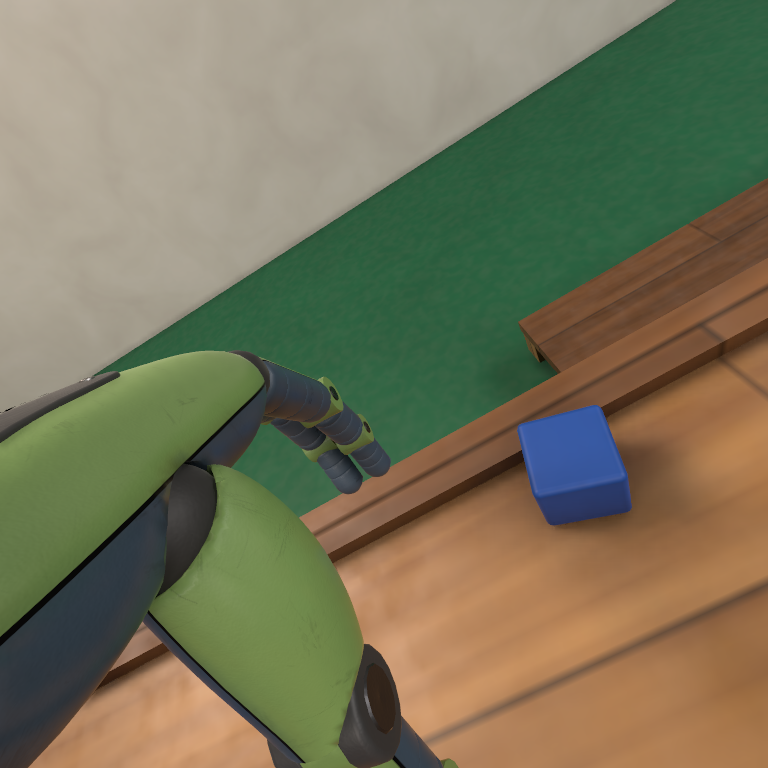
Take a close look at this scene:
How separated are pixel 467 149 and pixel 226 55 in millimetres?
1235

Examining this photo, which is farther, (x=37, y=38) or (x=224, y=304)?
(x=224, y=304)

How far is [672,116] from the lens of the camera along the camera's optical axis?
1.88 metres

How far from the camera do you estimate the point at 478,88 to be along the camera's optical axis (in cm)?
241.1

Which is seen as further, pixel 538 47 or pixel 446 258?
pixel 538 47

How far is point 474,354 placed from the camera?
1610 mm

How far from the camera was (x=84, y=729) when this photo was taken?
35.3 centimetres

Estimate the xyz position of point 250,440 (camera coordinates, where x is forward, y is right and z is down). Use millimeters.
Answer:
(108, -31, 13)

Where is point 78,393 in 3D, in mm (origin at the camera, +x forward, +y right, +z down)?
(78, -52, 2)

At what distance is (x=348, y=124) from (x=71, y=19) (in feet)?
3.89

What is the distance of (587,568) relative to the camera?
267 millimetres

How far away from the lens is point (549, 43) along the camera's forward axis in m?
2.36

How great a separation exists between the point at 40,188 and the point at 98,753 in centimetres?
259.1

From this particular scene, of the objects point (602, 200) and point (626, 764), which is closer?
point (626, 764)

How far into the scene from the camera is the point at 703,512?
0.846 feet

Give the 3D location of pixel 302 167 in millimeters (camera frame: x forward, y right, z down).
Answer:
(2424, -430, -1142)

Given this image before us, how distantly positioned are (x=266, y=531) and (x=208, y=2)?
252.5cm

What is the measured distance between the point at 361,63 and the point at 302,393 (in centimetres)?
255.0

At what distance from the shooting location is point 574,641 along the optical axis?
25.0 centimetres

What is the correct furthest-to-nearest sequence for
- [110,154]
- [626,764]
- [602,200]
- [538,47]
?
[538,47] > [110,154] > [602,200] > [626,764]

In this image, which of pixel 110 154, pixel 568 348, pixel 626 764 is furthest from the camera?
pixel 110 154

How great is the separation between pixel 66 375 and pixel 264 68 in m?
2.11

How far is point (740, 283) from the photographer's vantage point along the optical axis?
1.022 ft
